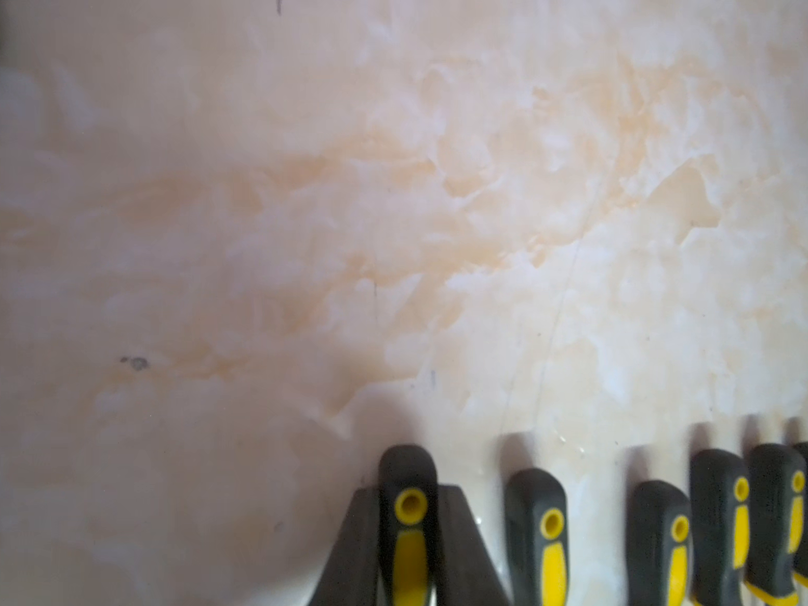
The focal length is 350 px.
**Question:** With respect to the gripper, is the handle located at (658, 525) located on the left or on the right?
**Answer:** Right

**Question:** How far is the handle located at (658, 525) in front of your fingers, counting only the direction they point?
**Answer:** Roughly 0.5 in

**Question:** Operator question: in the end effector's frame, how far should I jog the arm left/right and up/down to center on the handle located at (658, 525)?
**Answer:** Right by 3.4 in and down by 1.1 in

